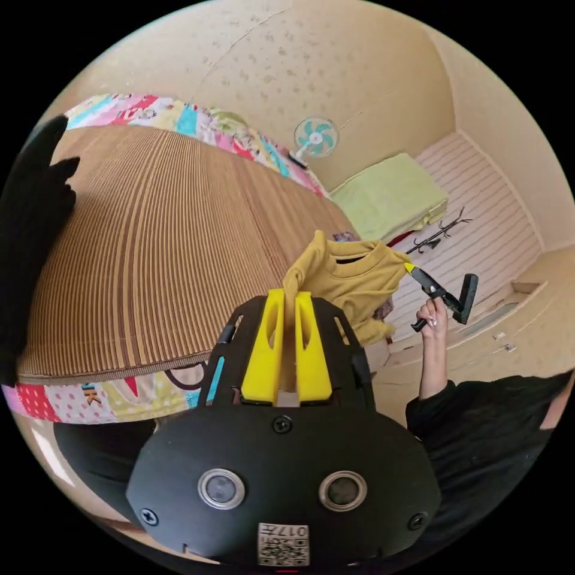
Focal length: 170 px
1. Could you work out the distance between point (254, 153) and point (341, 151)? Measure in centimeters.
Around 148.5 centimeters.
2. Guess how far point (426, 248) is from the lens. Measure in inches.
Around 73.4 inches.
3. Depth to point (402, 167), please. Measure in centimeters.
Around 167.0 centimeters.
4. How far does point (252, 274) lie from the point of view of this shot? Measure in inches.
Around 15.9 inches.
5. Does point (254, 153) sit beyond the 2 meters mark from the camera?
No.
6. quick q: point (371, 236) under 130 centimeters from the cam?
No.
